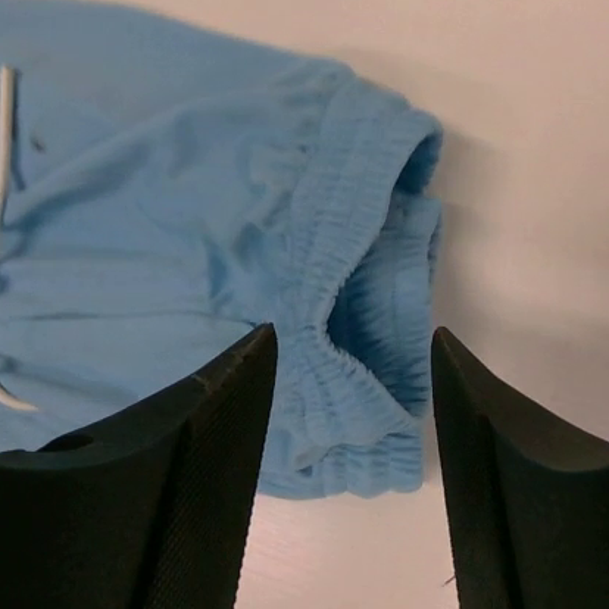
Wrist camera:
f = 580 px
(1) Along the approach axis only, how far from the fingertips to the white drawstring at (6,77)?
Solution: 0.177 m
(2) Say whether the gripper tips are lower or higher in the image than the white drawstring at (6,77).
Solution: Lower
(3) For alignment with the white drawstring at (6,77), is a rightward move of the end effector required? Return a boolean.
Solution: False
